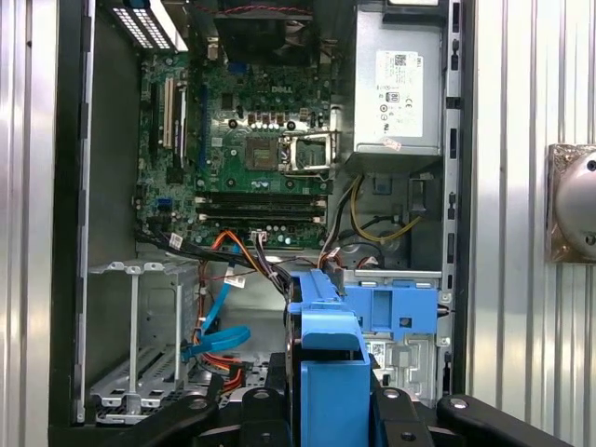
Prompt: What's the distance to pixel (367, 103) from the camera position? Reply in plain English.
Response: It's 0.332 m away.

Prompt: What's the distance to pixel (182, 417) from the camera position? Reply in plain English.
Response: It's 0.101 m away.

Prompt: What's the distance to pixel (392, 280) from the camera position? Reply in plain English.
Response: It's 0.328 m away.

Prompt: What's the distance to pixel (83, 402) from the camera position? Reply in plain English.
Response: It's 0.318 m away.

